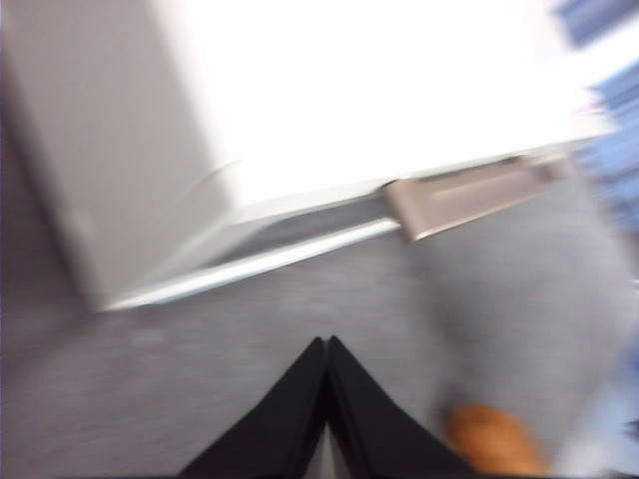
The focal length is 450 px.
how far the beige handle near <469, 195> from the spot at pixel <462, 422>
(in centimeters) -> 26.4
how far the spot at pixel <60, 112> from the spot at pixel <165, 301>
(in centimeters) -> 14.7
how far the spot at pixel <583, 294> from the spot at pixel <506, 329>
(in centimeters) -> 24.4
